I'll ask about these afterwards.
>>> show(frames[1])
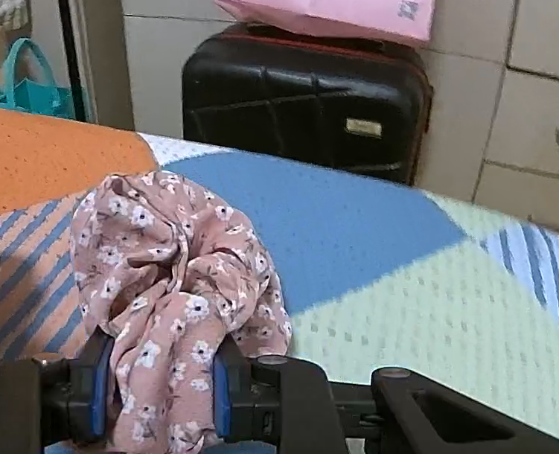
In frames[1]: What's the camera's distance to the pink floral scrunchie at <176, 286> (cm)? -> 13
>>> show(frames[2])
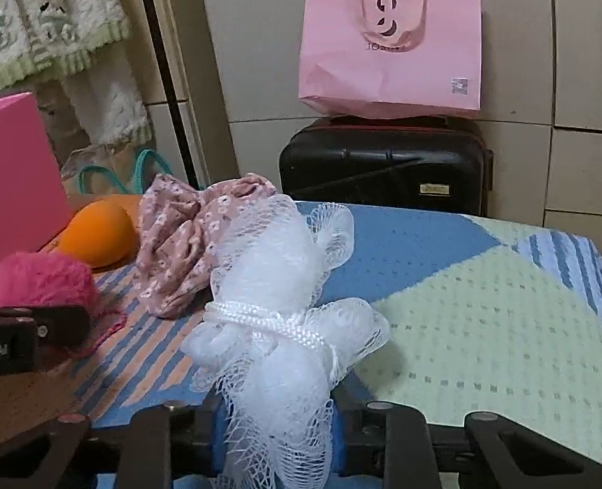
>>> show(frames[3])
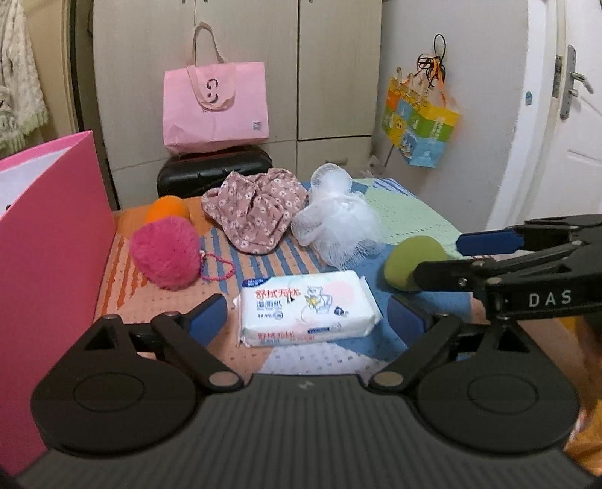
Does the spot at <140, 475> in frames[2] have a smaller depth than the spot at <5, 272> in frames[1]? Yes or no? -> yes
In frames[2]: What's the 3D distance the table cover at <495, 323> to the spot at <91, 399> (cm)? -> 19
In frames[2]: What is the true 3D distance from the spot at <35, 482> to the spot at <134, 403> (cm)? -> 13
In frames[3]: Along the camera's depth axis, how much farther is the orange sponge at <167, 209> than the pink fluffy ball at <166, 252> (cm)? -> 4
